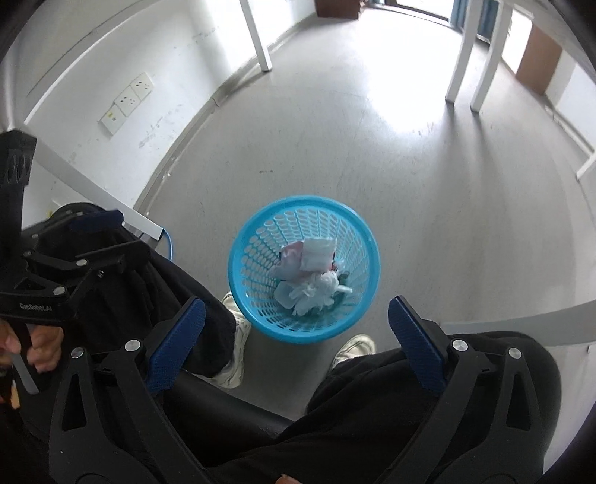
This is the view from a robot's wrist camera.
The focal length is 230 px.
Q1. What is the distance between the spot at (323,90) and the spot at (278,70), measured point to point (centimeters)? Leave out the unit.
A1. 36.8

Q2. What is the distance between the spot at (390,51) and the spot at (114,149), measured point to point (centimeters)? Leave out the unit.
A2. 162.4

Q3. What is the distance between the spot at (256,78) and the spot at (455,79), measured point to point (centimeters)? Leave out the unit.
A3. 105.1

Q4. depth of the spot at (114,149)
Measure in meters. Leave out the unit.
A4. 0.583

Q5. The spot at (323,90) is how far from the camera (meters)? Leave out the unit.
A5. 0.932

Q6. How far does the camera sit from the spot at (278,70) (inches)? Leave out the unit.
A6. 41.8

